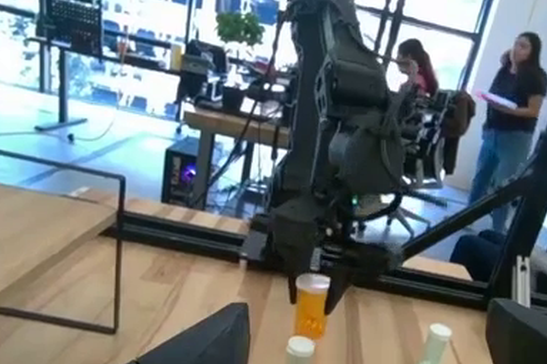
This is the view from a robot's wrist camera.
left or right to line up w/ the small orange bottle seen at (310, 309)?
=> Left.
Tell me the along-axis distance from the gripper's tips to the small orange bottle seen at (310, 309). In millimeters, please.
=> 375 mm.
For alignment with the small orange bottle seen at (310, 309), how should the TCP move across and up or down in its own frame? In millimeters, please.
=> 29 mm to the left, 197 mm down.
